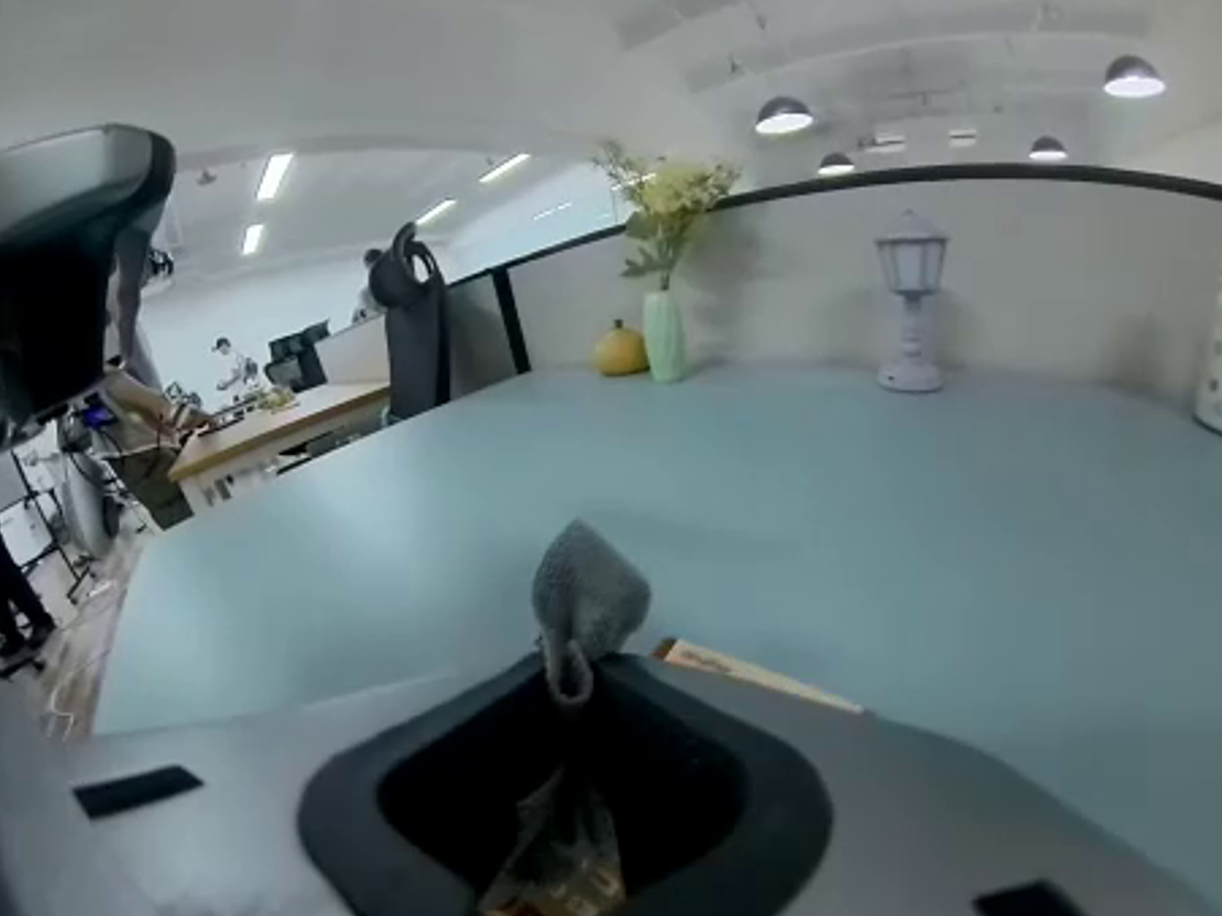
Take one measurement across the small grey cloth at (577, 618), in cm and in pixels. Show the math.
True size ~ 2.7 cm
Edges: (534, 587), (618, 647)
Size in the image = sqrt((618 - 534)**2 + (647 - 587)**2) = 103 px
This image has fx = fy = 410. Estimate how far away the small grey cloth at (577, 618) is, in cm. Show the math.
Distance from the camera = focal length * true size / size in the image = 410 * 2.7 / 103 = 10.7 cm
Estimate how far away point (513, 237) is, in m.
5.252
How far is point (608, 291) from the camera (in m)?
0.718
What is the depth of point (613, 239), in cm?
66.7
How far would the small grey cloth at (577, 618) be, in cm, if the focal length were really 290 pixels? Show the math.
Distance from the camera = focal length * true size / size in the image = 290 * 2.7 / 103 = 7.6 cm
